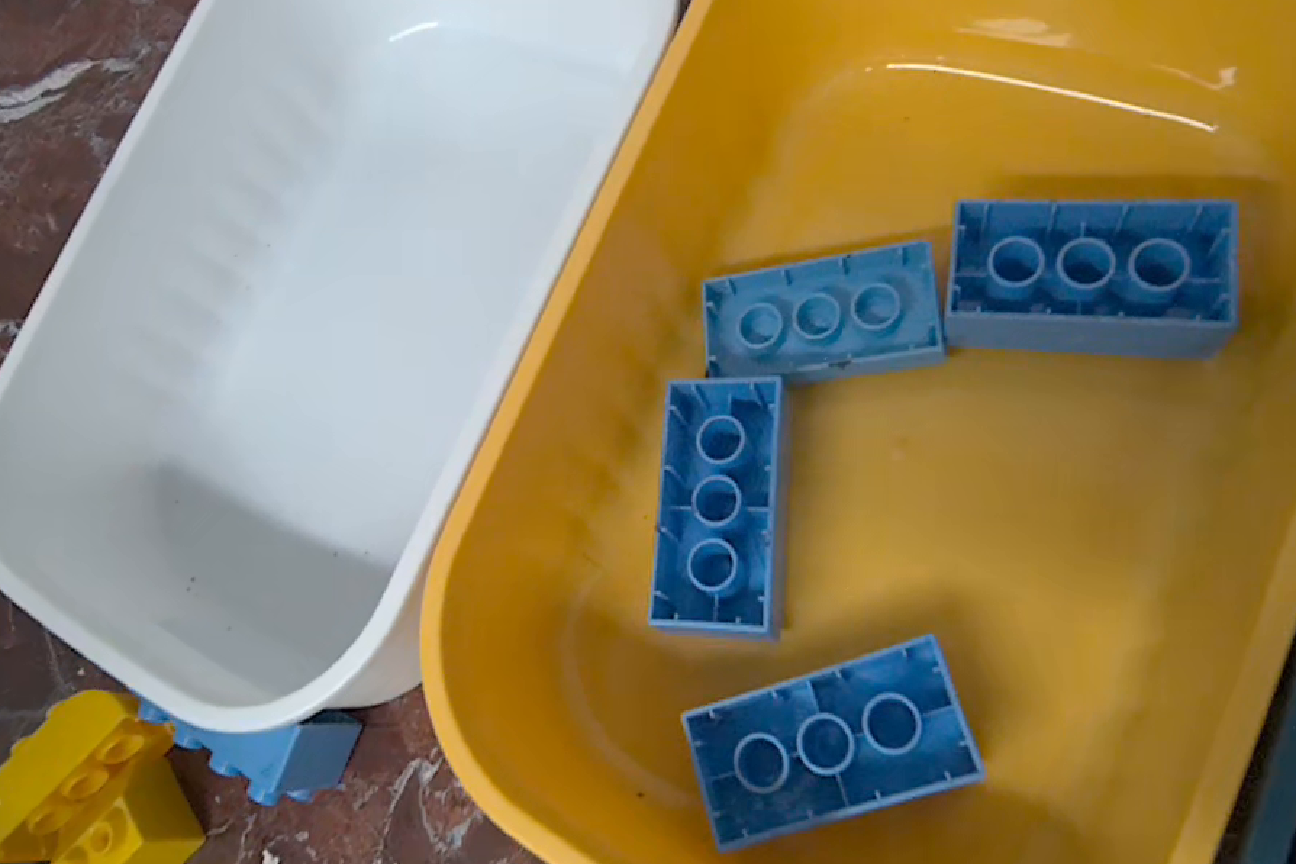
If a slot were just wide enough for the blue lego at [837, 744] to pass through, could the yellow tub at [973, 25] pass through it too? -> no
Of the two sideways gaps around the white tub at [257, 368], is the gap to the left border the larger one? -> no
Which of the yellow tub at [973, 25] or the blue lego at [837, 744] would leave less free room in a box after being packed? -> the yellow tub
